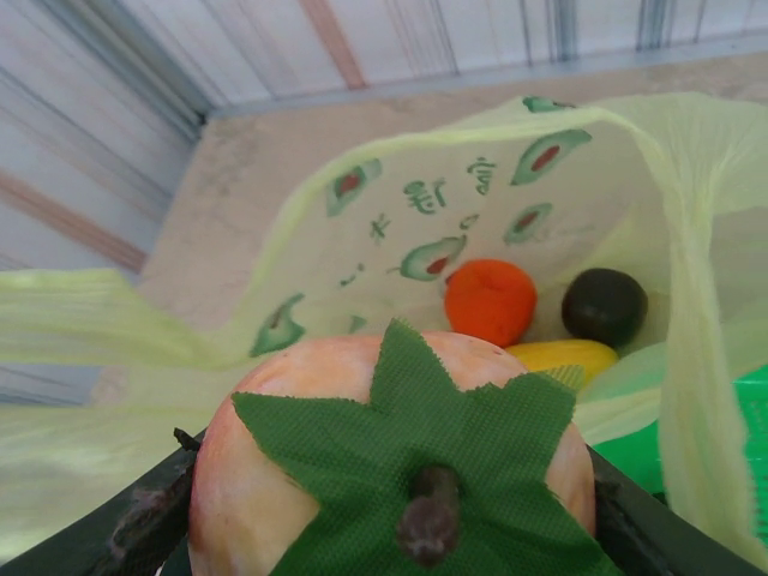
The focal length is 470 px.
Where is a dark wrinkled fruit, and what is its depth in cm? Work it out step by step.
Location: (604, 303)
Opposite edges: (595, 340), (613, 270)
Size in pixels = sqrt((613 - 595)^2 + (340 - 270)^2) = 72 px
Physical size ≈ 5.5 cm
Distance from the camera = focal length * physical size / size in pixels = 470 * 5.5 / 72 = 35.9 cm
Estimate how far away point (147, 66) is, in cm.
67.3
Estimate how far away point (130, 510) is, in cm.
6.0
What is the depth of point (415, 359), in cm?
6.9
